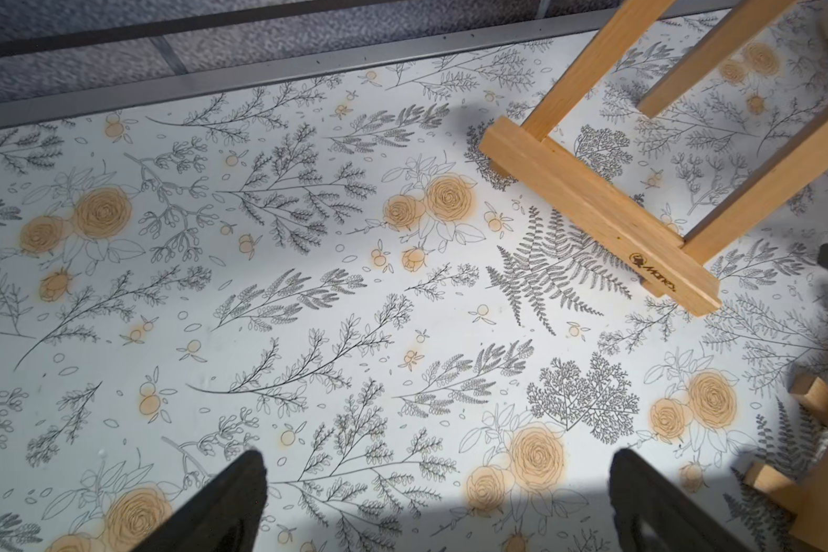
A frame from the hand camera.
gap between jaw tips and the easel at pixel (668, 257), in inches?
8.8 inches in a straight line.
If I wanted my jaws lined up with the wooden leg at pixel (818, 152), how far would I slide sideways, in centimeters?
Best guess: 20.2 centimeters right.
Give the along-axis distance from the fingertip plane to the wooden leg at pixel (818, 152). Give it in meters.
Around 0.127 meters to go.
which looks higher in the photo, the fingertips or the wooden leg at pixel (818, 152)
The wooden leg at pixel (818, 152) is higher in the photo.
